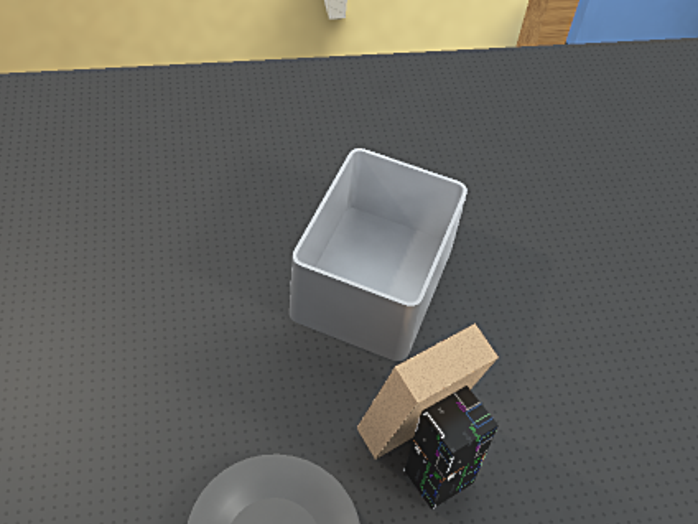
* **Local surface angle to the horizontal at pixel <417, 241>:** 1 deg
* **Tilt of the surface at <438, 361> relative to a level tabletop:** 11 deg
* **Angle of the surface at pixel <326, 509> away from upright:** 60 deg
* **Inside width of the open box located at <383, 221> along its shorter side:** 12.3 cm
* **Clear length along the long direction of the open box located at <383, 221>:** 16.3 cm
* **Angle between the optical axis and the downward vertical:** 37 deg
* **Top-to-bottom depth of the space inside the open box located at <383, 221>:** 9.3 cm
